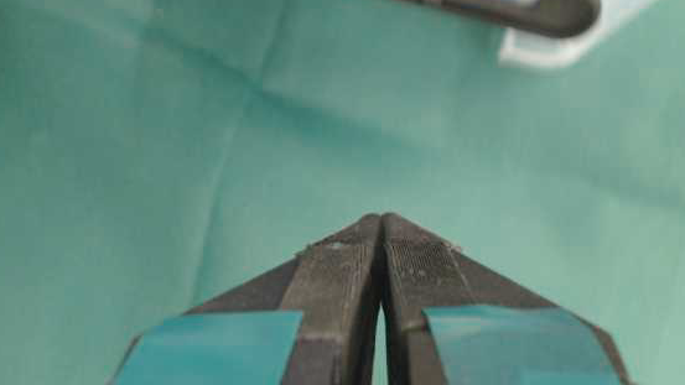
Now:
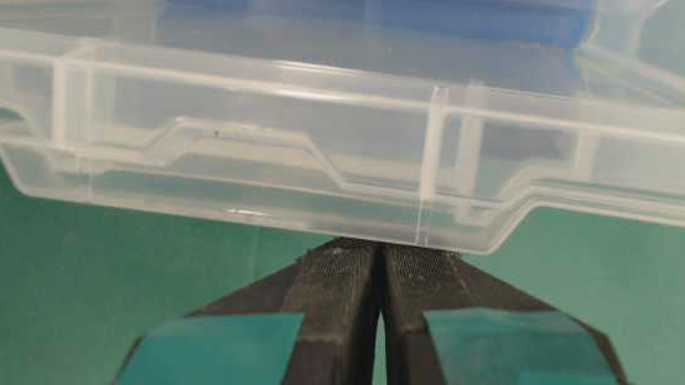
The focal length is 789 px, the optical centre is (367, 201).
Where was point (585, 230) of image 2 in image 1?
[538, 175]
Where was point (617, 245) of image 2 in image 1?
[566, 193]
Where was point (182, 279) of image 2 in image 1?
[148, 171]
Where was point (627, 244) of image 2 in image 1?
[575, 193]
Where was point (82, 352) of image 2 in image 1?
[31, 232]
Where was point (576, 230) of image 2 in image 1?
[530, 174]
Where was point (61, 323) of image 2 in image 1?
[16, 199]
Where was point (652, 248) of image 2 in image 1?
[597, 200]
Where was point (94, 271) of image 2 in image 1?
[63, 151]
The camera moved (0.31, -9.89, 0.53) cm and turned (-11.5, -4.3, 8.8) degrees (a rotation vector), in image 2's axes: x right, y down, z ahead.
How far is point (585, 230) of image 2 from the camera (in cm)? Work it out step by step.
Same point in image 1: (538, 175)
Lens distortion: small
Without the rotation = (538, 175) rotated by (11.5, 4.3, -8.8) degrees = (589, -21)
Shift in y = -21 − 230 = -251 px
Pixels from centre = -21 − 201 = -222 px
Depth = (focal length × move down − pixels from centre × move ahead) ÷ shift = (789 × (-9.89) − (-222) × 0.53) ÷ (-251) = (-7803.21 − (-117.66)) ÷ (-251) = -7685.55 ÷ (-251) = 30.6 cm
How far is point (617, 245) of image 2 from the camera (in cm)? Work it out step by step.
Same point in image 1: (566, 193)
Lens distortion: small
Without the rotation = (566, 193) rotated by (11.5, 4.3, -8.8) degrees = (620, -6)
Shift in y = -6 − 245 = -251 px
Pixels from centre = -6 − 201 = -207 px
Depth = (focal length × move down − pixels from centre × move ahead) ÷ shift = (789 × (-9.89) − (-207) × 0.53) ÷ (-251) = (-7803.21 − (-109.71)) ÷ (-251) = -7693.5 ÷ (-251) = 30.7 cm
